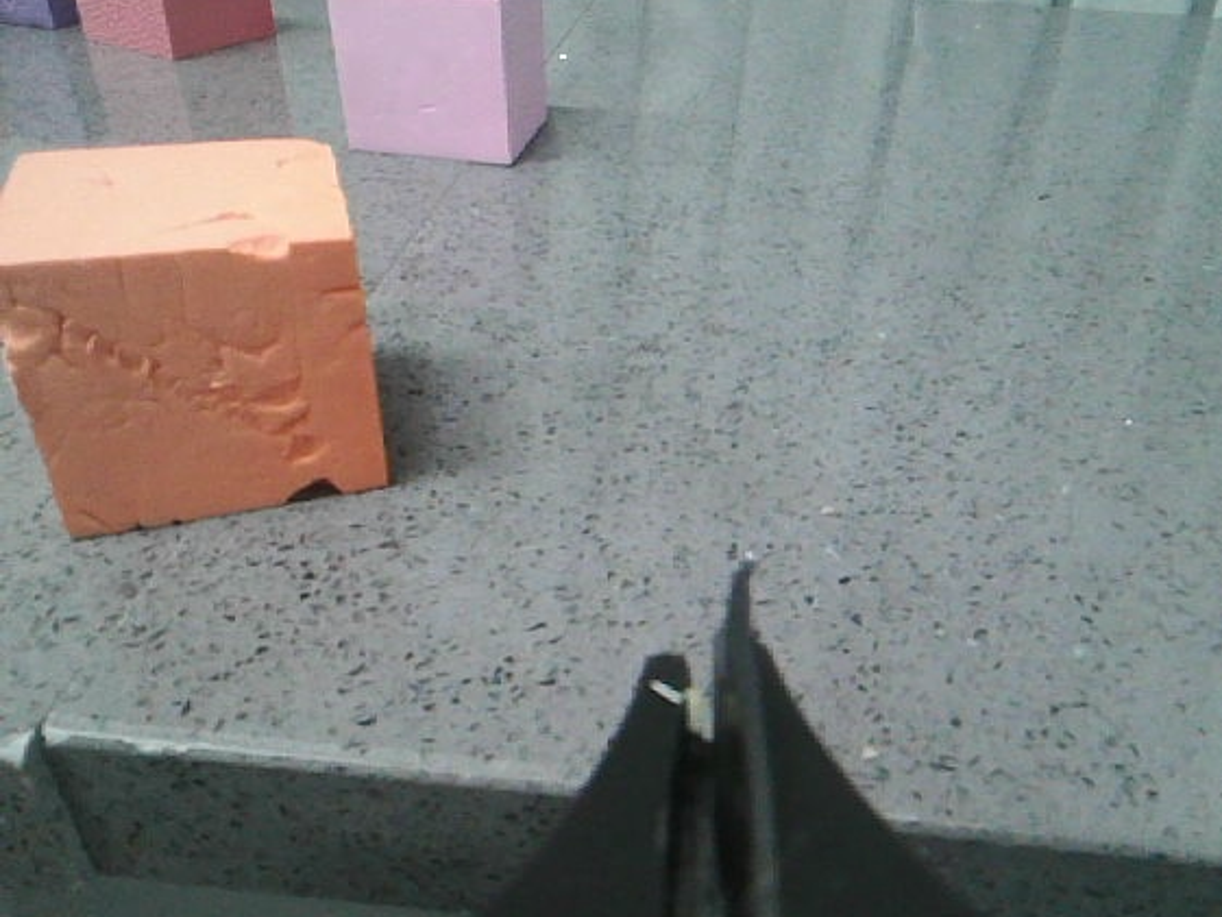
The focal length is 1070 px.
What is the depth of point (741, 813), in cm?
8.5
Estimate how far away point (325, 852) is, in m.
0.183
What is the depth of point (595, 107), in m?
0.470
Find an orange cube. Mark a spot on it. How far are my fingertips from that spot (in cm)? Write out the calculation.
Where the fingertips would meet: at (717, 733), depth ~ 11.7 cm
Orange cube: at (190, 327), depth ~ 20.2 cm
Ahead = object depth - fingertip depth = 20.2 - 11.7 = 8.5 cm
Right of the fingertips ~ -9.6 cm
Down from the fingertips ~ -5.3 cm
Distance = sqrt(ahead**2 + right**2 + down**2) = sqrt(8.5**2 + (-9.6)**2 + (-5.3)**2) = 13.9 cm
